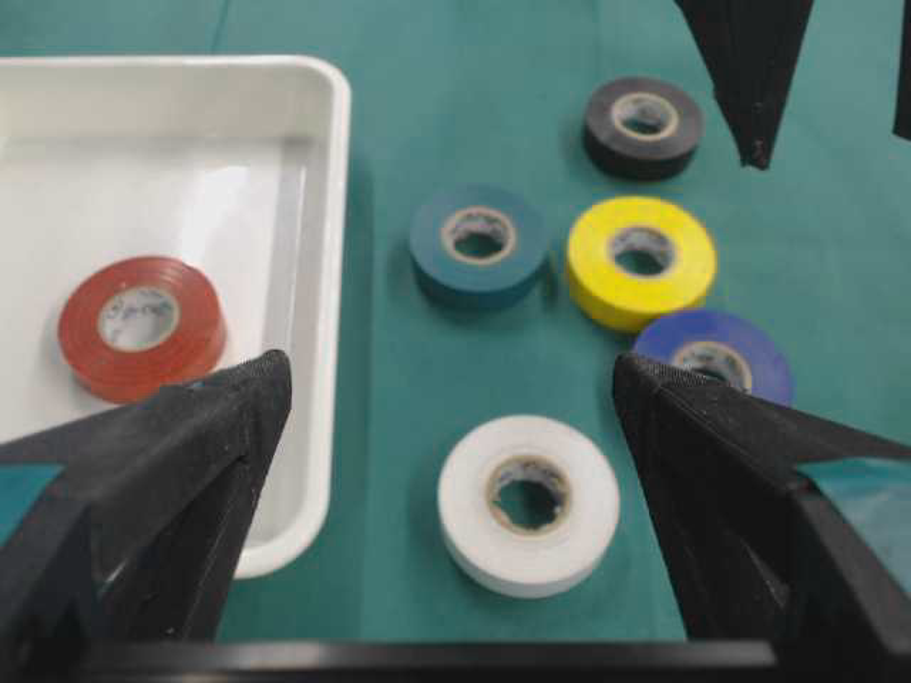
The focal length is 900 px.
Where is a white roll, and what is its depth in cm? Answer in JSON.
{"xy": [517, 561], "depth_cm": 36.8}
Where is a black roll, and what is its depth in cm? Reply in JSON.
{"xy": [644, 124], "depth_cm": 53.0}
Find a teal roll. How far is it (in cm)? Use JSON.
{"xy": [478, 241], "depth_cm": 48.4}
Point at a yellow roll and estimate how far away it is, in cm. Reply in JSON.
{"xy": [621, 299], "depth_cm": 44.4}
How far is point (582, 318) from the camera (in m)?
0.46
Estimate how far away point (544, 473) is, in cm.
39.7
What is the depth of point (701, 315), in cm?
43.9
